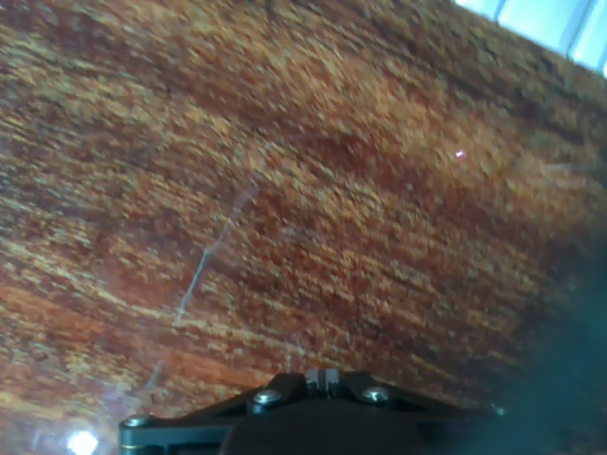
How much distance lies between point (583, 95) and point (484, 132), point to point?
Options: 50 millimetres | 27 millimetres
Answer: 50 millimetres
how about point (223, 178), is it farther than 300 millimetres from the camera
Options: No | Yes
Answer: No
Guess how far point (52, 254) is from the lens.
Options: 257 millimetres | 388 millimetres
Answer: 257 millimetres
